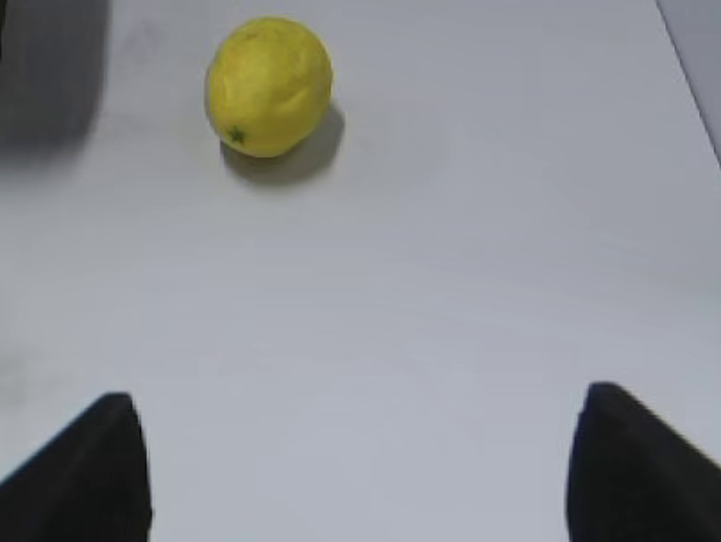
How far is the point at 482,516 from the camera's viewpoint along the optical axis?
317 millimetres

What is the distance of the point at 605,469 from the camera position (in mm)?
105

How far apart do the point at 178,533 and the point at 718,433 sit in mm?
208

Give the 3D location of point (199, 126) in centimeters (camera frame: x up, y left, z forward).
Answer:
(7.1, 7.8, 43.0)

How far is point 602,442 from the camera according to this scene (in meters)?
0.107

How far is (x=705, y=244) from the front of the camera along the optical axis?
0.403 meters

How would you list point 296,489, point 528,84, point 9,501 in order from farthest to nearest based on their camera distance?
point 528,84, point 296,489, point 9,501

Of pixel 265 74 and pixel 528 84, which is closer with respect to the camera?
pixel 265 74

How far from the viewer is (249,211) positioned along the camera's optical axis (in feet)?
1.311

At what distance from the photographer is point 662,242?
40.2 centimetres

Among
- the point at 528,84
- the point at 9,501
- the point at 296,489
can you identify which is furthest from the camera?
the point at 528,84

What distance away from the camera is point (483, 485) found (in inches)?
12.79

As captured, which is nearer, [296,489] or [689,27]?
[296,489]

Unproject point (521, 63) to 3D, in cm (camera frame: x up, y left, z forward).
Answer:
(11.3, -8.7, 47.7)

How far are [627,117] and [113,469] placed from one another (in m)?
0.403

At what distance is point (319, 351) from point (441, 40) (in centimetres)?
21.3

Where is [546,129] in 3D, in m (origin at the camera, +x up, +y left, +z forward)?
(0.072, -0.095, 0.445)

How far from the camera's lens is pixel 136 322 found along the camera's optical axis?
36.1cm

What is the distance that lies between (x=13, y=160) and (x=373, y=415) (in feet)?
0.682

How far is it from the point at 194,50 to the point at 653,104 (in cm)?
24.3

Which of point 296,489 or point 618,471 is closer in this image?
point 618,471

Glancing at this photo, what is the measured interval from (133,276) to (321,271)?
8.0 centimetres

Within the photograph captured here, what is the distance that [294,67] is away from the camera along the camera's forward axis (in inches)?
14.02
